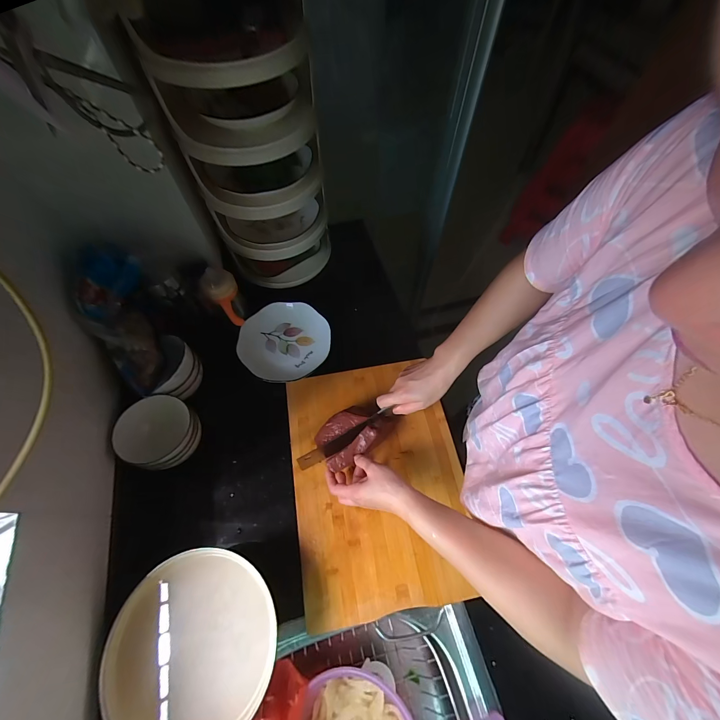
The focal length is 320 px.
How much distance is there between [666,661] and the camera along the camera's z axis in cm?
19.8

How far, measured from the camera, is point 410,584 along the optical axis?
0.480 m

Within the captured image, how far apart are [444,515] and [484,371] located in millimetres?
215

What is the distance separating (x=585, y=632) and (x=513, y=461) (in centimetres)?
14.0

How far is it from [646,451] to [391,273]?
1.218 meters

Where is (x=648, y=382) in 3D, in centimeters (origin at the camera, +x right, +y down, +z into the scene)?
(19.5, 1.5, 21.6)

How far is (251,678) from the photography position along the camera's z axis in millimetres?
383

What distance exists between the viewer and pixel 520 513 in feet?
1.002

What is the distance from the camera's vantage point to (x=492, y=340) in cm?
47.1

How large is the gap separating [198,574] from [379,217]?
3.201 feet

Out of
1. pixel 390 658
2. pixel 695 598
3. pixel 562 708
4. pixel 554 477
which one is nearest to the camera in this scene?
pixel 695 598

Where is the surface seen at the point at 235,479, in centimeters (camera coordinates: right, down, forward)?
(-21.8, 20.9, 55.9)

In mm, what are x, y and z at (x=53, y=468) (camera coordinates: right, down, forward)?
(-405, 143, 422)

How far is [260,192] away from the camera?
22.19 inches

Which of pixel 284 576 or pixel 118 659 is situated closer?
pixel 118 659

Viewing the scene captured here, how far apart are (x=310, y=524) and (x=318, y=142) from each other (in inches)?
26.89

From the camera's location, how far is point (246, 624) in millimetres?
411

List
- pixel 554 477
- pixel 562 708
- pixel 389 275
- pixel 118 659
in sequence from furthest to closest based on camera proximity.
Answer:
pixel 389 275, pixel 562 708, pixel 118 659, pixel 554 477

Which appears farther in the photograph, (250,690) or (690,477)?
(250,690)

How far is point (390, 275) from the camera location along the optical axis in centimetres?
135.6

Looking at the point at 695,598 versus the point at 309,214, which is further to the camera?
the point at 309,214

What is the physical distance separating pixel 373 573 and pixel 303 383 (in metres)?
0.335

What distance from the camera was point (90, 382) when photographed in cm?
48.7
